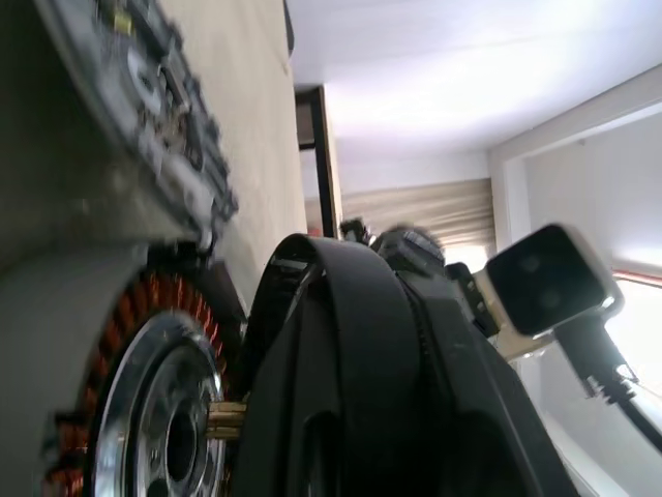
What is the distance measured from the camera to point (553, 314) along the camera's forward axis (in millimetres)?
169

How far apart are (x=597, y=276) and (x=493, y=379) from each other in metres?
0.133

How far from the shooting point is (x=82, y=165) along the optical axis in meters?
0.090

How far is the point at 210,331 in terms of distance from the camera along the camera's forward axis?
0.125 meters

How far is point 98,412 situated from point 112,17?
0.085m

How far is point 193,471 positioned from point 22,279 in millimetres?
64

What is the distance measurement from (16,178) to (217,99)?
176 millimetres

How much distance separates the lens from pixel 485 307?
188mm

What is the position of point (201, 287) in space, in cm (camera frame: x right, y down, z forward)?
(-4.0, 1.2, 12.3)

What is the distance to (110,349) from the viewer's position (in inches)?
3.14

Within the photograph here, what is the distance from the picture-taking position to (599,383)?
0.551 feet

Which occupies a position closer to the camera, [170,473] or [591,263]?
[170,473]

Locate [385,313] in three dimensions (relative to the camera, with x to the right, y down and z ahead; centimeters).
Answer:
(0.9, 1.1, 6.9)

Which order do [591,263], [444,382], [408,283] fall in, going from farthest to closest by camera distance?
[591,263]
[408,283]
[444,382]

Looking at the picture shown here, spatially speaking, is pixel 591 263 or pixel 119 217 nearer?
pixel 119 217

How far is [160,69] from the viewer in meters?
0.115

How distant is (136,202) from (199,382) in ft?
0.171

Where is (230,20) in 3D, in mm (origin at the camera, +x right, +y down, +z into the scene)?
(-70, -158, 275)

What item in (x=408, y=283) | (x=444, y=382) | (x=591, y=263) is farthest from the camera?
(x=591, y=263)

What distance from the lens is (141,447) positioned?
8.4 cm

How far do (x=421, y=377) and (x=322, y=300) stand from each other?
0.87 inches

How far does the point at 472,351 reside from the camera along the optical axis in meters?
0.065

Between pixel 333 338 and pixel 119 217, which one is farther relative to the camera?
pixel 119 217
